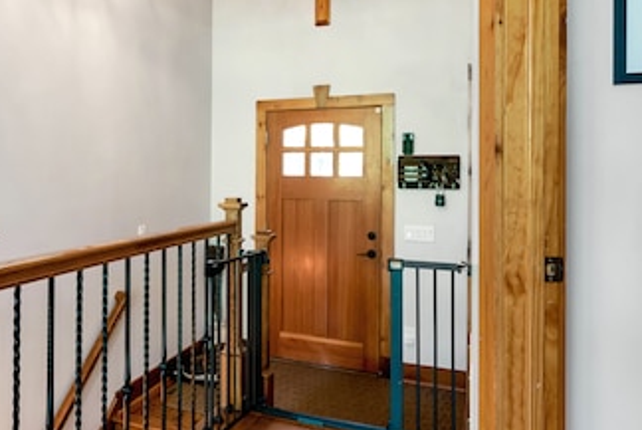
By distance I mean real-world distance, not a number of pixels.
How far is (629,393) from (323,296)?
3429 mm

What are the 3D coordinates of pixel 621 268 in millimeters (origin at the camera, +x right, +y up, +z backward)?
(702, -118, -1597)

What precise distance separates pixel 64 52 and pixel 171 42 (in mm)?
1345

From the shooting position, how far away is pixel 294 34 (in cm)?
488

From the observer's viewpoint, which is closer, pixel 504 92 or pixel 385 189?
pixel 504 92

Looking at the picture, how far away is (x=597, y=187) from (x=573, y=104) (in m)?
0.21

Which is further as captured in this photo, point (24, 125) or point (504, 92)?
point (24, 125)

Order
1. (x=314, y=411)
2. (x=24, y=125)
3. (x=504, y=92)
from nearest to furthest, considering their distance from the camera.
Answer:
1. (x=504, y=92)
2. (x=24, y=125)
3. (x=314, y=411)

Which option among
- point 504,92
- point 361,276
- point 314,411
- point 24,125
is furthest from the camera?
point 361,276

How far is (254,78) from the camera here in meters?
4.99

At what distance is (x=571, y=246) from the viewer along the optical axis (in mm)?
1614

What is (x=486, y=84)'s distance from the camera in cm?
155

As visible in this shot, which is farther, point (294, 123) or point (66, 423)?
point (294, 123)

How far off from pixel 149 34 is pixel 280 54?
1.27 meters

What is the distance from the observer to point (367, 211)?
4.82 m

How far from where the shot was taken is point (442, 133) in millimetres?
4601

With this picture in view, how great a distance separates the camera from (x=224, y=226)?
2904 mm

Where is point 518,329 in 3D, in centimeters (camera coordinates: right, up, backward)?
(45, -26, -153)

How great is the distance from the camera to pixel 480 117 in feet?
5.29

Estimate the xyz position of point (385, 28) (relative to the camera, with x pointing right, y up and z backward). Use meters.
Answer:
(0.49, 1.51, -4.67)

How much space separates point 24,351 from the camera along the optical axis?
2.95 metres

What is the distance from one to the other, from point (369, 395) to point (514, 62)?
11.3 ft

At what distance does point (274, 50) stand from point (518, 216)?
3.81 meters
